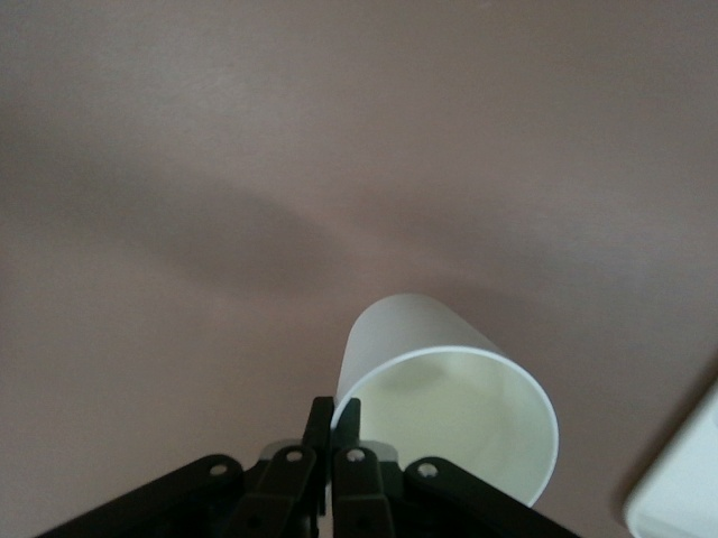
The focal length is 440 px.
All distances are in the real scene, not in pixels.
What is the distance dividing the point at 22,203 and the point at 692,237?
0.488 metres

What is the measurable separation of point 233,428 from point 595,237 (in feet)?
1.044

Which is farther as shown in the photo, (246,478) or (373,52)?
(373,52)

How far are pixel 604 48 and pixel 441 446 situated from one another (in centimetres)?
27.7

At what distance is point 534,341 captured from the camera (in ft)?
1.109

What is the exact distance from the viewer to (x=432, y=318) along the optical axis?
193mm

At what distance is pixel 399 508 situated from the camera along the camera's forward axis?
109 mm

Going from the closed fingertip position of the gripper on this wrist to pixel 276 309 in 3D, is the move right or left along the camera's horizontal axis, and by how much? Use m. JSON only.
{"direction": "left", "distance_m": 0.055}

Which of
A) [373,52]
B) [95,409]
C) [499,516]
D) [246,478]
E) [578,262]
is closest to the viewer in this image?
[499,516]

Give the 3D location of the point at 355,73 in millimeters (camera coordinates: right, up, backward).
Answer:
(-5, 134, -290)

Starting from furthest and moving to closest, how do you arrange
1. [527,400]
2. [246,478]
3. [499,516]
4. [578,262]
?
[578,262]
[527,400]
[246,478]
[499,516]

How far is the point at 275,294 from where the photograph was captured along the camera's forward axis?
0.326 metres

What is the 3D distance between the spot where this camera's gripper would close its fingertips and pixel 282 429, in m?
0.208

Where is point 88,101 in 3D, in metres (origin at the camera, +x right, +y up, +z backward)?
(-0.186, 0.117, -0.292)

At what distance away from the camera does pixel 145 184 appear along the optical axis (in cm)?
30.5

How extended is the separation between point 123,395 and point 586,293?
1.215ft

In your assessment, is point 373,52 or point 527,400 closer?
point 527,400

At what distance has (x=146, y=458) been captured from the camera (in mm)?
359

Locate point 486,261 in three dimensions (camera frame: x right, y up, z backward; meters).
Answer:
(0.092, 0.009, -0.322)

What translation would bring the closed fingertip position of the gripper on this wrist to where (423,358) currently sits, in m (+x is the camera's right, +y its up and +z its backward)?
(0.049, 0.009, -0.109)

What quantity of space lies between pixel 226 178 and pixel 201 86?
0.062 metres

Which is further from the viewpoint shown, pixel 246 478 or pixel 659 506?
pixel 659 506

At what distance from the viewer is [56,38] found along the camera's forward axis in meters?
0.282

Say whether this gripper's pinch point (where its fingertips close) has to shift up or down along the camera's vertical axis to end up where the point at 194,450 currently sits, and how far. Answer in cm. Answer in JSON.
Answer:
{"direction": "down", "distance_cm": 8.4}

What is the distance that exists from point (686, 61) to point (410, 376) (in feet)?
0.922

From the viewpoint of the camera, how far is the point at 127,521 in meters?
0.093

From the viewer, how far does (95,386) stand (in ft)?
1.124
